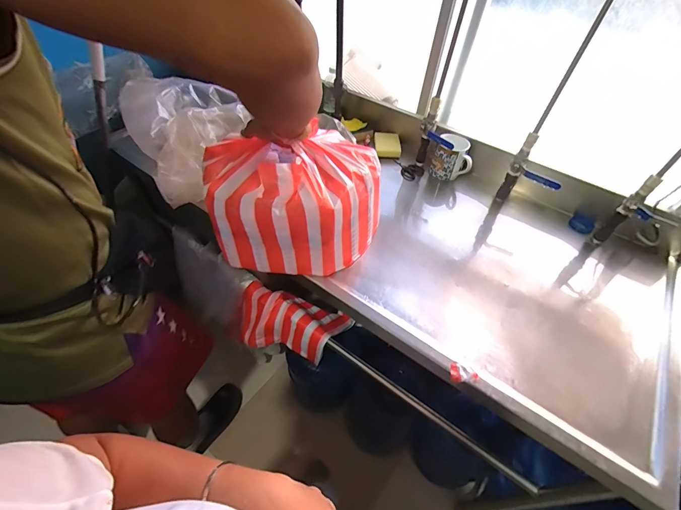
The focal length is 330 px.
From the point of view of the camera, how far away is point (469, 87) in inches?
39.28

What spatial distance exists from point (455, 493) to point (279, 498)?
3.688 ft

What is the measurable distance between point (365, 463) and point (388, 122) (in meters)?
1.256

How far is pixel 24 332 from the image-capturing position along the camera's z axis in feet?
1.468

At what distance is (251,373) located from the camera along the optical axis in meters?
1.443

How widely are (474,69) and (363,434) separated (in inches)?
52.30

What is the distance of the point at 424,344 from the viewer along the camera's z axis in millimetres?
633

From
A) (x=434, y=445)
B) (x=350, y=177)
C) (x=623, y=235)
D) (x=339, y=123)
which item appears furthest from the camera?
(x=434, y=445)

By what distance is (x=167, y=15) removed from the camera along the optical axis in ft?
1.026

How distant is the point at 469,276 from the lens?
762 millimetres

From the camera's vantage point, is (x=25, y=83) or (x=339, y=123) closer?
(x=25, y=83)

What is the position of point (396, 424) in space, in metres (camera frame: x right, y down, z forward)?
(0.214, 0.653, 1.280)

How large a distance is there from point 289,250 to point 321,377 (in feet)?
3.007

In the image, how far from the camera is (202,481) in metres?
0.339

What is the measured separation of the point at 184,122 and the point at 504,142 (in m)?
0.992

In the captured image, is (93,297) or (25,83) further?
(93,297)

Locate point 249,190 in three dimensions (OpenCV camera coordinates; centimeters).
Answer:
(-15.9, -11.2, 58.3)

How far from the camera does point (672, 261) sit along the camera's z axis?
80.7 cm

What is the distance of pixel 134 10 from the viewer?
10.06 inches

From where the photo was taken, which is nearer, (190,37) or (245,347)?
(190,37)

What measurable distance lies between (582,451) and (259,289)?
858 mm

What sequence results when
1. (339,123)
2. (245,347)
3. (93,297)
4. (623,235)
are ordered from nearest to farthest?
(93,297) → (623,235) → (339,123) → (245,347)

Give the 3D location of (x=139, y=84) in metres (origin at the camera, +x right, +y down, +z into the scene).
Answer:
(-0.599, -0.509, 0.991)
